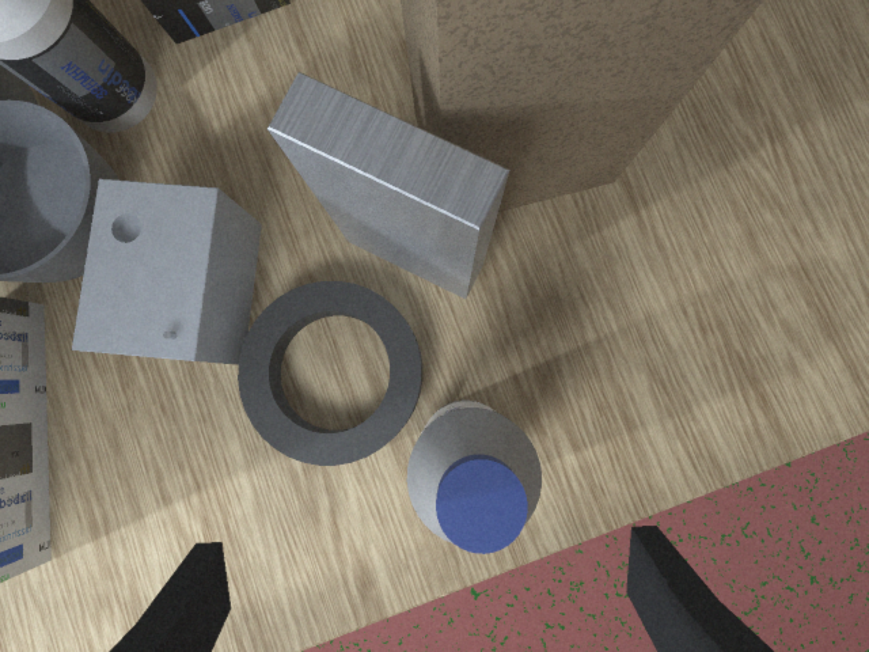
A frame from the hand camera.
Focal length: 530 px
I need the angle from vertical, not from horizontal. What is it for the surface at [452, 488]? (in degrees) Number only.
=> 90
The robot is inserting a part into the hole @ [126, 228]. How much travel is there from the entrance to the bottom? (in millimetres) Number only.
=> 8
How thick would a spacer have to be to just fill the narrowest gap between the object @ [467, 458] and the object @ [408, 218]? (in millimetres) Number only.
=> 67
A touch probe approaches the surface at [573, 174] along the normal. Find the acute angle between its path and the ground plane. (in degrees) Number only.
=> 0
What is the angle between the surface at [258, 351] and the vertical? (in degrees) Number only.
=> 90
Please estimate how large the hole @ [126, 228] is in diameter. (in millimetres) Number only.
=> 17
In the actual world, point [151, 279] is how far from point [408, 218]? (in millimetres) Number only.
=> 161
